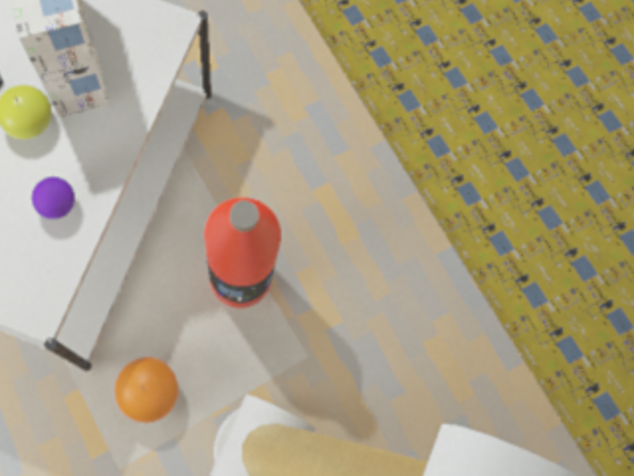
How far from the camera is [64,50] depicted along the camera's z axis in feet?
2.53

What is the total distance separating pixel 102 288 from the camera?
107.5 centimetres

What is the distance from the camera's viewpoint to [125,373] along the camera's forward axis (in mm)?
1002

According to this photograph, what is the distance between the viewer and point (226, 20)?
1222 millimetres

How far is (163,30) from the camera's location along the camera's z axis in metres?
0.95

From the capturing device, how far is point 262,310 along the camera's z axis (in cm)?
110.9

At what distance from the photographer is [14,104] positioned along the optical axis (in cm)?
84.3

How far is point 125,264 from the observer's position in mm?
1087
